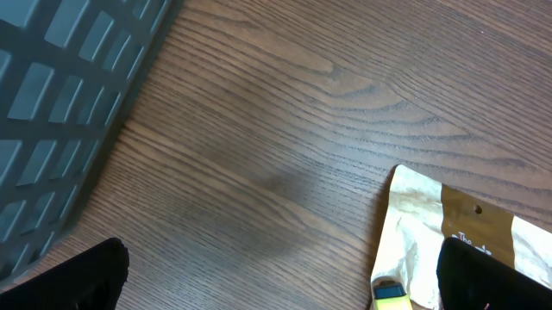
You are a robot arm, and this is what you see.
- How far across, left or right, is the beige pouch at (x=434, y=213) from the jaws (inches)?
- 5 inches right
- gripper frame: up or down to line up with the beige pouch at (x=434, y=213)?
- down
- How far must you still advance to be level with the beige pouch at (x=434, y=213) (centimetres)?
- ~11 centimetres
